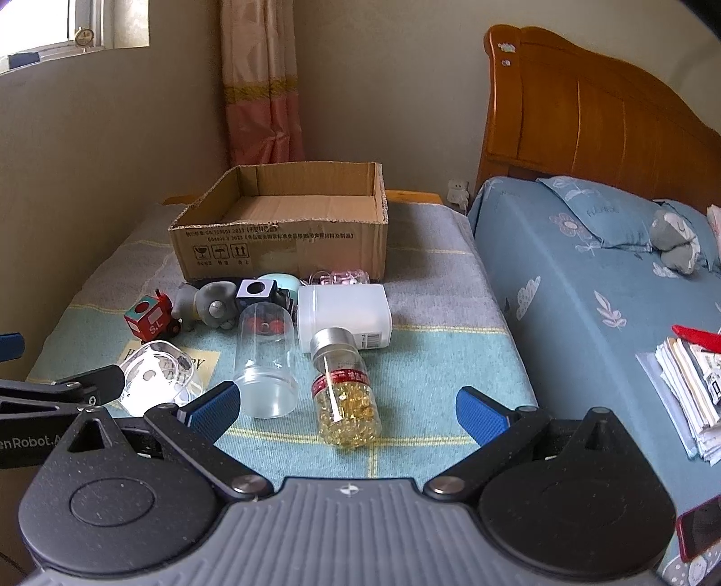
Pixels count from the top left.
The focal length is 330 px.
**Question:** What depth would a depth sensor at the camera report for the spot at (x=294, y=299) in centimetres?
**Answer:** Looks like 35.1 cm.

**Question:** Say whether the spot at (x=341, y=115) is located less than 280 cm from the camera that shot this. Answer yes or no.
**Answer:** Yes.

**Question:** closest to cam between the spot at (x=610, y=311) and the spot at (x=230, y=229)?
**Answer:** The spot at (x=230, y=229).

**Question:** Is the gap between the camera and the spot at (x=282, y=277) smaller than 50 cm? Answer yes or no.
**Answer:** Yes.

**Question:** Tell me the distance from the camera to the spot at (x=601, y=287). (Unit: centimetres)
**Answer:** I'd say 58.7 cm.

